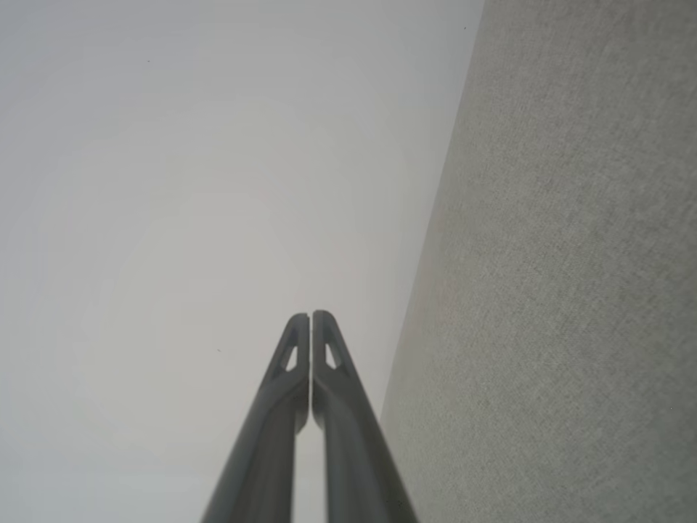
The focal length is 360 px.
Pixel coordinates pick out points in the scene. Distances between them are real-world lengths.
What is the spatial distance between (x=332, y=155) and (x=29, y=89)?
15.58 inches

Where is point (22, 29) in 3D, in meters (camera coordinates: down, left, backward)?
(-0.278, 0.385, -0.365)

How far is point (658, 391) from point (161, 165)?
20.63 inches

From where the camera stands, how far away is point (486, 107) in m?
0.291

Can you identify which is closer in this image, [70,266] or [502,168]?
[502,168]

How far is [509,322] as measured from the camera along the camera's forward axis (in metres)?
0.243

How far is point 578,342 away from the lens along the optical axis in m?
0.187

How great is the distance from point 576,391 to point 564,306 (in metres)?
0.041

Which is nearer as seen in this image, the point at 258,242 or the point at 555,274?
the point at 555,274

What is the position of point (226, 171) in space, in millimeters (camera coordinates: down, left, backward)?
(-127, 171, -484)

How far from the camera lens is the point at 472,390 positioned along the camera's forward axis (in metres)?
0.286

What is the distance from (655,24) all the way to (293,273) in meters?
0.480

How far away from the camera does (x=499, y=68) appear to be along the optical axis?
27.4 centimetres

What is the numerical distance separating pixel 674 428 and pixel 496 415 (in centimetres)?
12.0

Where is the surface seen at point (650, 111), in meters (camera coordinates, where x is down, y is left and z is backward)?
(-0.060, -0.120, -0.153)

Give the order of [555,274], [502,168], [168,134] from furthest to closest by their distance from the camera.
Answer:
[168,134]
[502,168]
[555,274]

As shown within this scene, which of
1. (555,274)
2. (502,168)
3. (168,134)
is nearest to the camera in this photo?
(555,274)

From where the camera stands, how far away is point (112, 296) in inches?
20.89

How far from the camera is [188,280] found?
21.37 inches

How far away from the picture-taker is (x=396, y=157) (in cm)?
51.7

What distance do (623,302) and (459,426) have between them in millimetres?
189

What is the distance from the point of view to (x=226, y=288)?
1.830 feet

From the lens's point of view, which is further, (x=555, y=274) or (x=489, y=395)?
(x=489, y=395)
